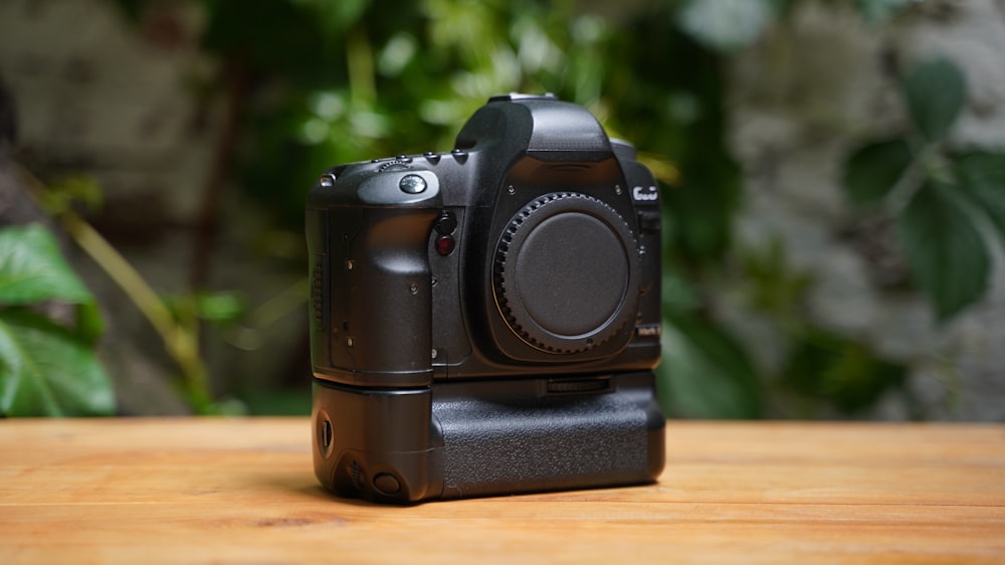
How wide does the camera grip at column 382, row 297 measure?
Answer: 4.1 centimeters.
How wide does the camera at column 487, row 314 measure?
Answer: 15.9 centimeters.
For this photo, is the camera grip at column 382, row 297 or the plant stem at column 144, row 301 closer to the camera?
Answer: The camera grip.
Estimate the true distance between the camera grip at column 382, row 297 and the plant stem at column 144, row 301.
Answer: 47.6 centimeters.
What's the distance to the vertical battery grip at column 487, row 437 from the camera position?
Answer: 66.3 centimeters.
Need the vertical battery grip at column 487, row 437's length.
Answer: 14.8 centimeters.
